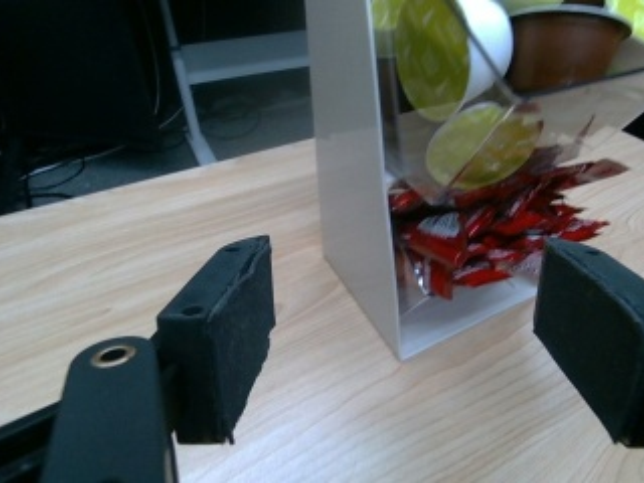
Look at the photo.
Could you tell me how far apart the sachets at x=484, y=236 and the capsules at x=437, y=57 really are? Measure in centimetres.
Roughly 11.6 cm in a straight line.

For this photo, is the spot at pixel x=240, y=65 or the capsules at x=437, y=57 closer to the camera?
That's the capsules at x=437, y=57.

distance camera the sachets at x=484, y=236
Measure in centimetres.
The sachets at x=484, y=236 sits about 25.0 cm away.

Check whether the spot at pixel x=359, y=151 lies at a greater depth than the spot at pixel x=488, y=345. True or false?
false

